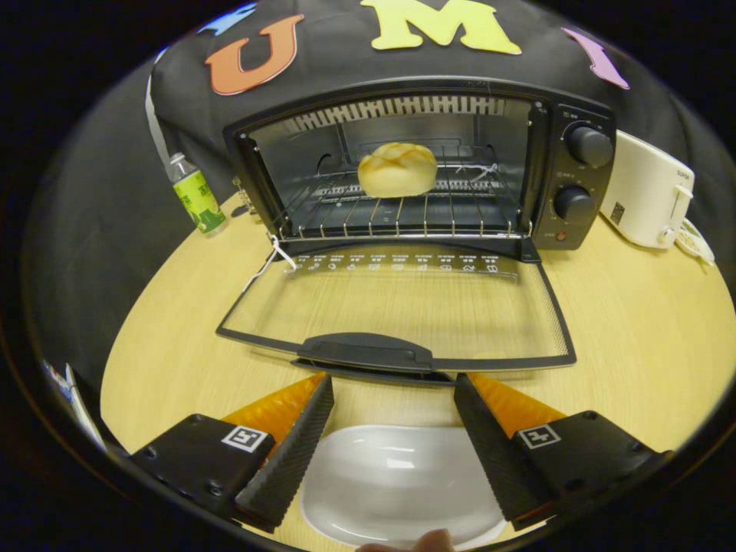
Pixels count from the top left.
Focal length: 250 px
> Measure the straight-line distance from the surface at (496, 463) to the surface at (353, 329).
Approx. 16.3 cm
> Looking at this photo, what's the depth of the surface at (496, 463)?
Approx. 5.8 cm
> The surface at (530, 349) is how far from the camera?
Approx. 15.4 cm
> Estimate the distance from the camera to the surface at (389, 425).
Approx. 13.7 cm
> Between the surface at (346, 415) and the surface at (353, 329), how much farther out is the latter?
Approx. 5.6 cm
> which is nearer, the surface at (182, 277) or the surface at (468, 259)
The surface at (468, 259)
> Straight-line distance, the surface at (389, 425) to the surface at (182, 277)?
Approx. 42.6 cm
